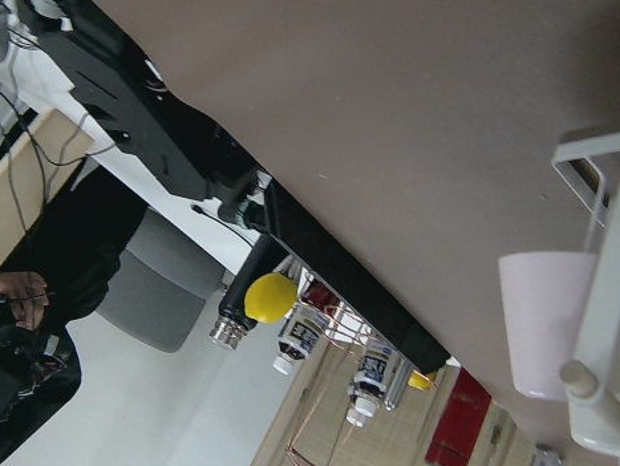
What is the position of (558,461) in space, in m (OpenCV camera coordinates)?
(0.401, 0.369, 1.028)

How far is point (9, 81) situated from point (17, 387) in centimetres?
55.4

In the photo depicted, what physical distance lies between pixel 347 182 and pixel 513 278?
25.9 centimetres

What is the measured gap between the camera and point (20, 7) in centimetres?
68.0

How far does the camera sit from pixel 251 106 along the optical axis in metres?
0.58

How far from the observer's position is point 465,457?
3.220 feet

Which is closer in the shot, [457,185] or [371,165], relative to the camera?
[457,185]

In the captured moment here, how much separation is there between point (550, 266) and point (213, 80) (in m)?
0.35

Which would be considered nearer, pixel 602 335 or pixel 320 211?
pixel 602 335

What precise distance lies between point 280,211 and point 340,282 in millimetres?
127

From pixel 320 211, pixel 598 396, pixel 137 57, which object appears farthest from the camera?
pixel 320 211

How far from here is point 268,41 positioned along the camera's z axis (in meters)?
0.49

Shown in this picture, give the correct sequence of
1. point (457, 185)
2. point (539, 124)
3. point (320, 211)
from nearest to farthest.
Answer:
point (539, 124) → point (457, 185) → point (320, 211)

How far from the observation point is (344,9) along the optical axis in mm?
419

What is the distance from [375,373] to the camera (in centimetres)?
95.8

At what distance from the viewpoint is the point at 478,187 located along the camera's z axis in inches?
20.63

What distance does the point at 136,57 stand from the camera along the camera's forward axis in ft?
2.04

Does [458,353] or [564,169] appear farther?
[458,353]

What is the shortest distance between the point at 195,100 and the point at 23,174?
2.078 ft

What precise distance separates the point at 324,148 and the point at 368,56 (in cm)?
14.9

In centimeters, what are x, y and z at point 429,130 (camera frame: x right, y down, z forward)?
(9.4, -8.1, 48.8)

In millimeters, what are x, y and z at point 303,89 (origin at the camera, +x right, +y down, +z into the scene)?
(-6, -122, 520)

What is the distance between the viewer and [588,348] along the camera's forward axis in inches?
12.85
